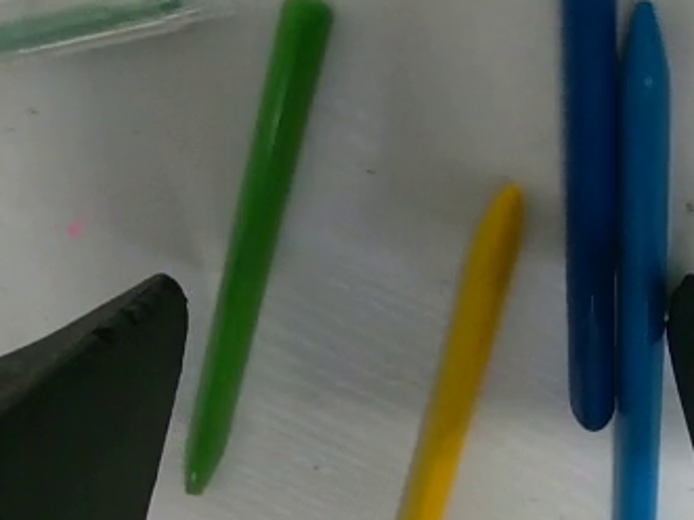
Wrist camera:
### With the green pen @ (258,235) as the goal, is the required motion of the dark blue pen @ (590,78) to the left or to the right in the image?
left

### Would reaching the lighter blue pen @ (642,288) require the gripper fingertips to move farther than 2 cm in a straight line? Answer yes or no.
Yes.

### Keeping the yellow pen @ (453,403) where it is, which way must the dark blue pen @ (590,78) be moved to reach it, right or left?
left

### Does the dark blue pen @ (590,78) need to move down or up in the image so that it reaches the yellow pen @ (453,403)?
down

